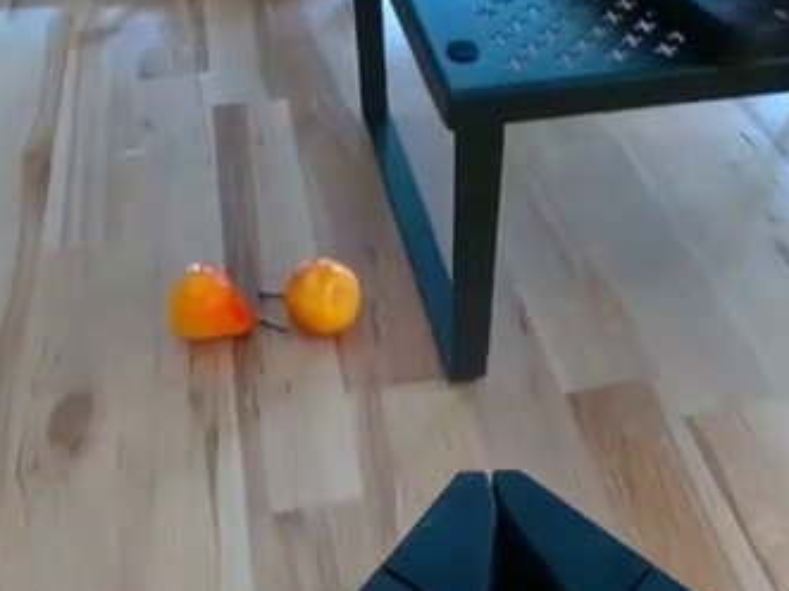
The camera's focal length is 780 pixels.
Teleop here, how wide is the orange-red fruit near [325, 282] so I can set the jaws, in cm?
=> I'd put it at 3.1 centimeters.
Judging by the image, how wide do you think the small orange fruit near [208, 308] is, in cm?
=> Maybe 3.1 centimeters.
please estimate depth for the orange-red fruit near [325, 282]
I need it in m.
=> About 0.325 meters from the camera.
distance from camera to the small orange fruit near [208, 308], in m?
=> Estimated at 0.322 meters.
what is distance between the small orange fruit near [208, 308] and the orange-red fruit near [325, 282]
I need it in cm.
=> Somewhere around 5.0 centimeters.
